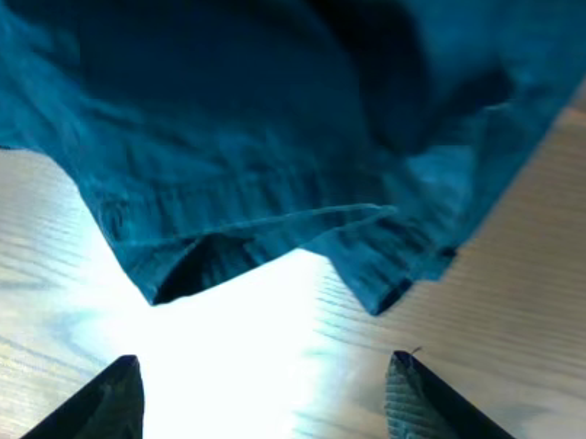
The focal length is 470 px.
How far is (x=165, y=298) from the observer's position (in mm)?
186

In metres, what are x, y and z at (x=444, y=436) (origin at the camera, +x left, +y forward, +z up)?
(-0.021, 0.067, -0.030)

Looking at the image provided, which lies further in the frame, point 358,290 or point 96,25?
point 358,290

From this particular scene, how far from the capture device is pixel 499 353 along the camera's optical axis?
31.9cm

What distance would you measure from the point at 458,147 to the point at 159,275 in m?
0.120

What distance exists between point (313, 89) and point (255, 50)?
0.023 metres

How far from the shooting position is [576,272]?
0.290m

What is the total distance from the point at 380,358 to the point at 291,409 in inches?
3.27

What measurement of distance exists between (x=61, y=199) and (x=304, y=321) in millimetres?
180

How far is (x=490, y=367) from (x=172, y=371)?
22.6 centimetres

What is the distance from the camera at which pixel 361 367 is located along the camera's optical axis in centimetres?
33.5

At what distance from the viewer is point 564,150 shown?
0.259m

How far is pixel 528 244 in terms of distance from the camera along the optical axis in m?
0.284

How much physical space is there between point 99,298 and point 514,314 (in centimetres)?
27.8

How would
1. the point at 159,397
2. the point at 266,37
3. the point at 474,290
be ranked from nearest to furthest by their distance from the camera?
the point at 266,37 → the point at 474,290 → the point at 159,397

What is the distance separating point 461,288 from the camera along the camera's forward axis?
0.301 metres

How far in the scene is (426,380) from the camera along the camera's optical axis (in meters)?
0.083

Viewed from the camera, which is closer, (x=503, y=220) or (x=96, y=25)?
(x=96, y=25)

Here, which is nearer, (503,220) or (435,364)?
(503,220)

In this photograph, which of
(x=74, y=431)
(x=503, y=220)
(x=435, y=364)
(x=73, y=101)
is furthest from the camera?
(x=435, y=364)

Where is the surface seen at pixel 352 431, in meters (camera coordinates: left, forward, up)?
(-0.045, 0.362, -0.161)

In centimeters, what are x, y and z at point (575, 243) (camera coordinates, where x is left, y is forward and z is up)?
(-16.2, 28.2, -1.4)

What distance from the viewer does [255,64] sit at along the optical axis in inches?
6.02
